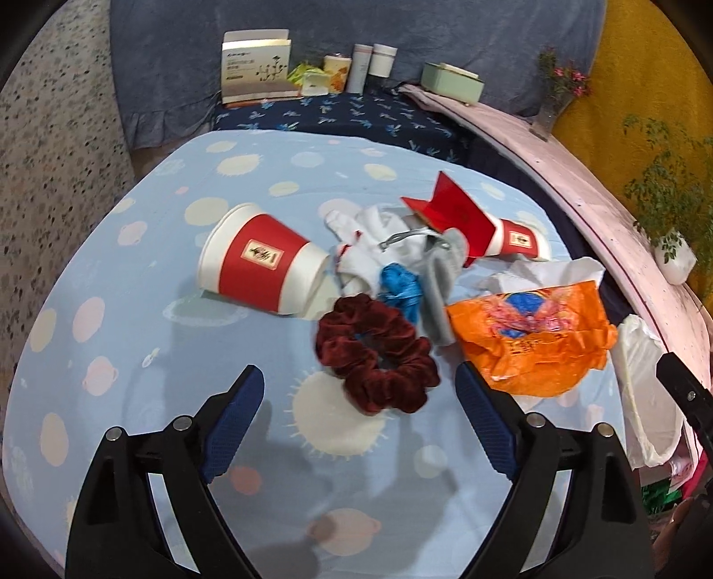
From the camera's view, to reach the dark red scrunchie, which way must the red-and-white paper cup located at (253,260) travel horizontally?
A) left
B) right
B
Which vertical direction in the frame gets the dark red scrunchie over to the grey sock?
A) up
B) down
A
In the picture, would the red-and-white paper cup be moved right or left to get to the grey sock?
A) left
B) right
B
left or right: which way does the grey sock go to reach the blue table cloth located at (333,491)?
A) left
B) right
A
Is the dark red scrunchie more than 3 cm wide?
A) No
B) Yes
B
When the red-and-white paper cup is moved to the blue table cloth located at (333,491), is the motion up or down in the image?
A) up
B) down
B
